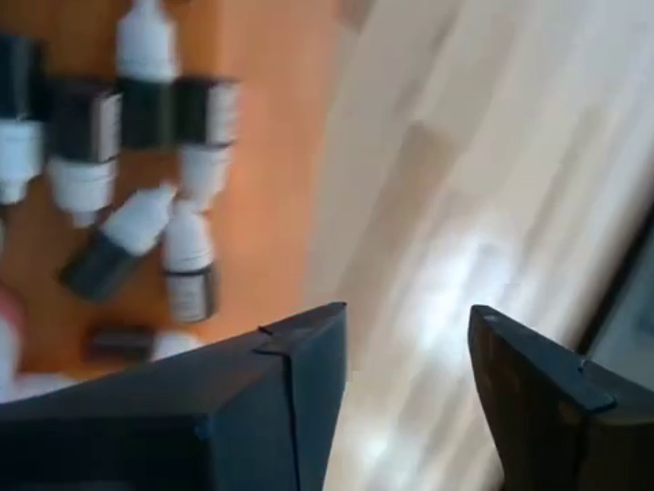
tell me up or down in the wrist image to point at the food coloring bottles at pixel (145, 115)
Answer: up
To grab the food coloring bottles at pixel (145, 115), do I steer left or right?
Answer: left
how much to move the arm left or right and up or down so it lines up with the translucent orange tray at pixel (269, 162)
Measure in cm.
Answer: left 5.4 and up 2.3
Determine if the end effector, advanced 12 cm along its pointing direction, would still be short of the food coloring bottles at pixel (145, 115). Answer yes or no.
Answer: no
